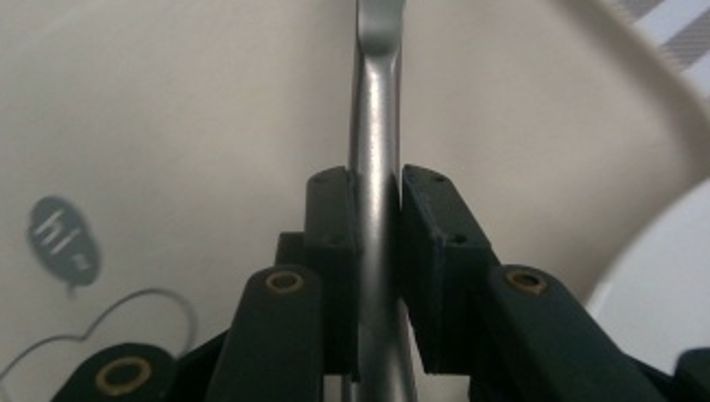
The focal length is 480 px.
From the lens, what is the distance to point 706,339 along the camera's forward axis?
0.117 meters

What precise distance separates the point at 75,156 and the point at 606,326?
15.7 centimetres

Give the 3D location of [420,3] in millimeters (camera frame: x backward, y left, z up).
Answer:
(-159, -22, 67)

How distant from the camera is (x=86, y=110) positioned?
149mm

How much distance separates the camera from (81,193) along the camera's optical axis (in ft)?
0.473

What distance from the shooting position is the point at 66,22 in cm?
15.3

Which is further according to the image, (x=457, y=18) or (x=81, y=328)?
(x=457, y=18)

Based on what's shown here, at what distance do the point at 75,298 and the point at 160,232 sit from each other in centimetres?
3.2

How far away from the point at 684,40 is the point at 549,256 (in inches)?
3.52

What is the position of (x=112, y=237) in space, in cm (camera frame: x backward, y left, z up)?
(-14.2, 7.5, -1.1)

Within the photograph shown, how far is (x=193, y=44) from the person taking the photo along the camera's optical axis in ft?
0.504

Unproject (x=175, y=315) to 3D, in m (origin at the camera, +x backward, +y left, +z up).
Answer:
(-0.140, 0.053, -0.034)

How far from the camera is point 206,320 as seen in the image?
0.459 ft

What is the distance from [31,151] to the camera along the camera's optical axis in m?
0.146

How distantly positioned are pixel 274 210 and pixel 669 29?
5.74 inches

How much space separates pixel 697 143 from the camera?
0.149 metres

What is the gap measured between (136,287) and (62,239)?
0.093 ft

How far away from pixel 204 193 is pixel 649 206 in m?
0.138

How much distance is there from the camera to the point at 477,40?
15.8 centimetres
